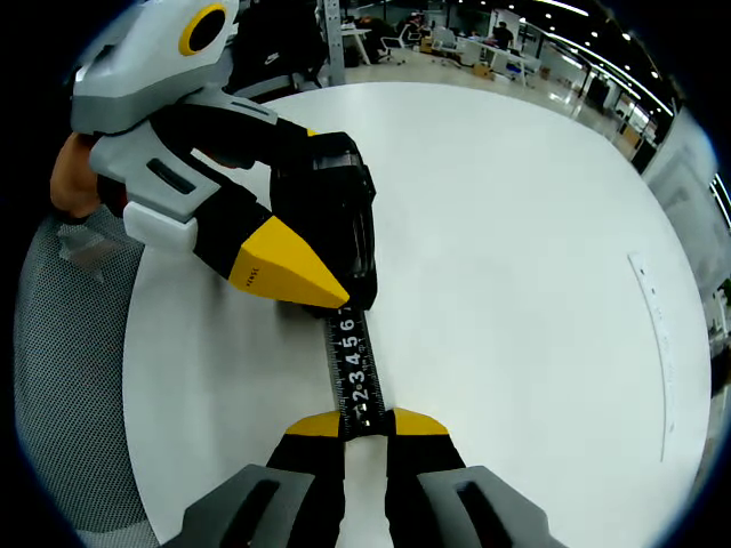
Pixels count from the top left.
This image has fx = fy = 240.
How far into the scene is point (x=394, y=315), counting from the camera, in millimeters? About 146 millimeters
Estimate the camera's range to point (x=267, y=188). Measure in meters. About 0.203 meters
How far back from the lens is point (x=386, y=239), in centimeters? About 16.9 centimeters
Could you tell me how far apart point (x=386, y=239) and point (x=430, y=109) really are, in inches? About 10.3 inches
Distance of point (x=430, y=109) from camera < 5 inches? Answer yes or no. No
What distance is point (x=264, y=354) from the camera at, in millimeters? About 138 millimeters
